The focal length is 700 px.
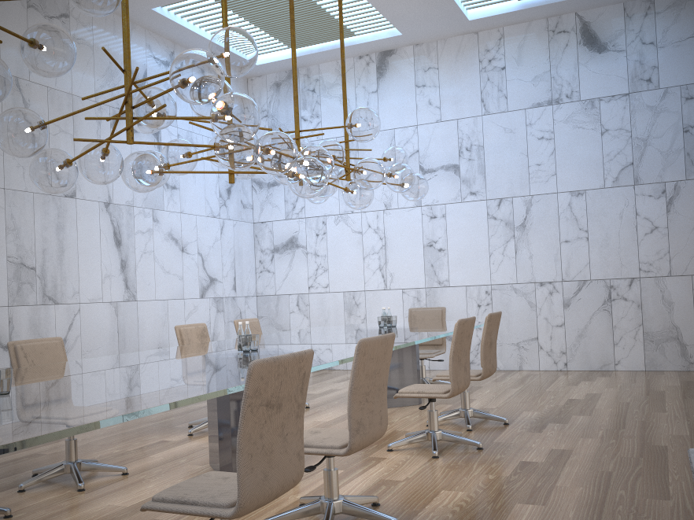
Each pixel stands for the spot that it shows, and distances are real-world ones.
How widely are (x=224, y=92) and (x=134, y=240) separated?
17.5 ft

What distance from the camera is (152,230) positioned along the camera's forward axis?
31.2ft

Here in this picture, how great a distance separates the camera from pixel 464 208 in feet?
34.2

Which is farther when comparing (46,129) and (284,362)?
(46,129)

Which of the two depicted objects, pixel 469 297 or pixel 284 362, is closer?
pixel 284 362

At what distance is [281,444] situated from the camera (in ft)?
8.95

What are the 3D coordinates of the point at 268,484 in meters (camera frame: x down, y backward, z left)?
(0.85, -2.63, 0.30)

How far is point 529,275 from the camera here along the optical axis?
1002cm

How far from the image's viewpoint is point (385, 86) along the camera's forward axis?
1101cm

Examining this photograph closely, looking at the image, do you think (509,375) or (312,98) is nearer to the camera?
(509,375)

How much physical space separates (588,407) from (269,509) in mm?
3970

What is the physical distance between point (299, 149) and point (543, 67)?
5.47 meters

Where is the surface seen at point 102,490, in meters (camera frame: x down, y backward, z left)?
(1.52, -4.53, 1.61)

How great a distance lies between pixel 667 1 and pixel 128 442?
862cm

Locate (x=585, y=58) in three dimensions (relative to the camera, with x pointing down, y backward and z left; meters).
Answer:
(-2.79, -9.80, -3.31)

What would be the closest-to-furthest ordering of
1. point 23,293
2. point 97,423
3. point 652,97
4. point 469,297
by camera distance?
point 97,423, point 23,293, point 652,97, point 469,297

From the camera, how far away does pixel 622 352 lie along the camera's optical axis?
950cm

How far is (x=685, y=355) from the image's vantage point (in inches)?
362

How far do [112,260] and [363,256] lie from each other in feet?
13.0

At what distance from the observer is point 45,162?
4.16 m

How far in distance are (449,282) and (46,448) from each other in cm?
628

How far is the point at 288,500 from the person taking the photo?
163 inches

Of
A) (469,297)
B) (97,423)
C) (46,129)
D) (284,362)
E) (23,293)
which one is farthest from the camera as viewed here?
(469,297)
